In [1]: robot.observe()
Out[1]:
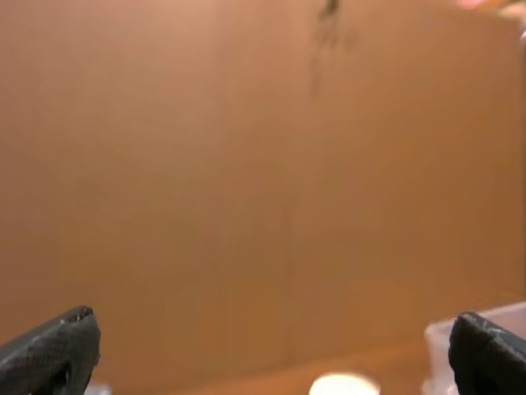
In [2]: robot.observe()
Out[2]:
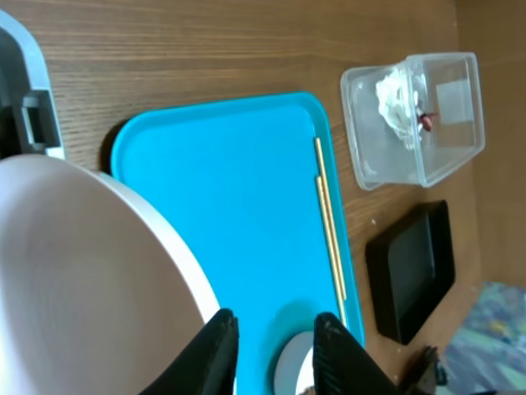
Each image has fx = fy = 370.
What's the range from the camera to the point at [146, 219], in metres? 0.141 m.
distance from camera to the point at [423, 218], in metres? 0.680 m.
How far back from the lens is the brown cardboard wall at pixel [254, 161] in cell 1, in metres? 0.669 m.
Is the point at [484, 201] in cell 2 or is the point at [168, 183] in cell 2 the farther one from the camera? The point at [484, 201] in cell 2.
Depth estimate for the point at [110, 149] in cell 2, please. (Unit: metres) 0.314 m.
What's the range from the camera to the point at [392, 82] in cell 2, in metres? 0.596 m.
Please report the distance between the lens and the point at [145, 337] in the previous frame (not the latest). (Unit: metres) 0.613 m.
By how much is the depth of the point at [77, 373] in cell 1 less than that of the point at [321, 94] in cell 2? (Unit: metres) 0.431 m.
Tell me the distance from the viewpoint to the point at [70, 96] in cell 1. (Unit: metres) 0.566 m.
